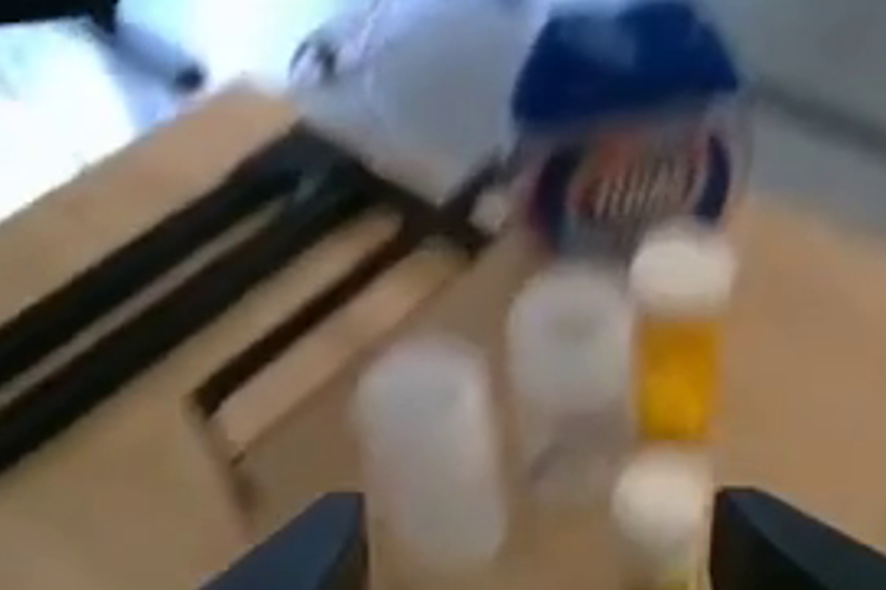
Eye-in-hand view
What depth does the camera see the white cap near (685, 265) at in cm? Leave out the unit.

27.1

Can the hand, opened 4 cm, get around the white cap near (685, 265)? (Y/N)

Y.

Tell me the distance from the viewpoint to the large blue-topped bottle. Report lengths in cm. Leave out the unit.

29.9

